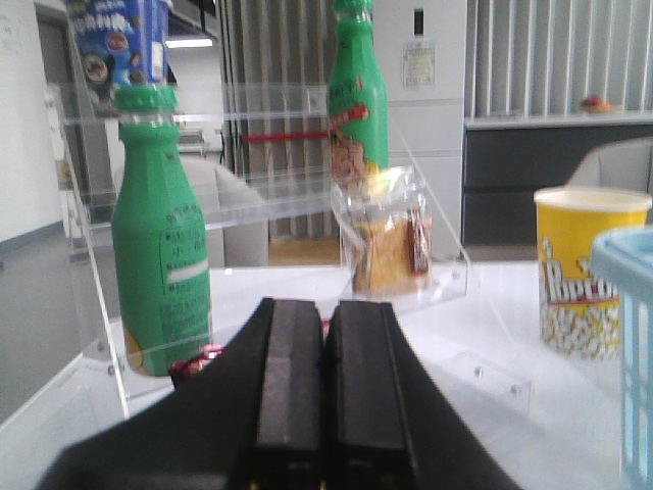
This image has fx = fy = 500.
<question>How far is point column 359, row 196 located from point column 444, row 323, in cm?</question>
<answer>26.9 cm</answer>
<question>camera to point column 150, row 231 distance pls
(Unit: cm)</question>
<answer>34.3 cm</answer>
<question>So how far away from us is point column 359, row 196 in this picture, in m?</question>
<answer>0.520 m</answer>
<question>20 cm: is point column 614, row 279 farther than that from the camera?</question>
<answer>yes</answer>
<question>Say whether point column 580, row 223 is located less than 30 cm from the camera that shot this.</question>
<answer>no</answer>
